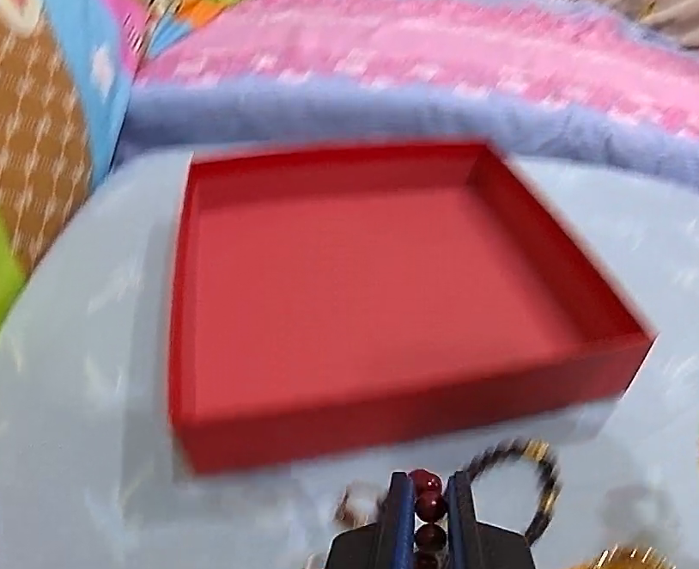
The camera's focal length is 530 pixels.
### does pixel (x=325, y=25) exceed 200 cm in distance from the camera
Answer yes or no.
no

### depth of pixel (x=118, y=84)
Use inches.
19.8 in, roughly.

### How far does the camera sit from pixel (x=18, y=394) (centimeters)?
26.8 cm or so.

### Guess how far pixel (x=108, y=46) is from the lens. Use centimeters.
Somewhere near 47.1 cm.

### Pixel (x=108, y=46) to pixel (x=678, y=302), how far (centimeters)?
Estimated: 57.7 cm.

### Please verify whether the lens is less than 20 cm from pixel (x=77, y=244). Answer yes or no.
no

